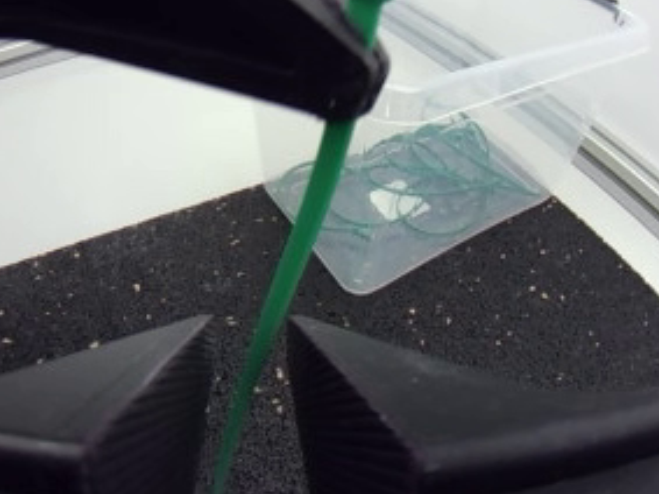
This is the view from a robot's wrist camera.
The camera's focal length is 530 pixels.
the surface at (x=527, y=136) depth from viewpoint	350 millimetres.
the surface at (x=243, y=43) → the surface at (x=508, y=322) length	331 millimetres.
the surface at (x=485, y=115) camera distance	303 millimetres.
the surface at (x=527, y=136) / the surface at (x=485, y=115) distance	65 millimetres.
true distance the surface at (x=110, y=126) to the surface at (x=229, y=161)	138 millimetres.
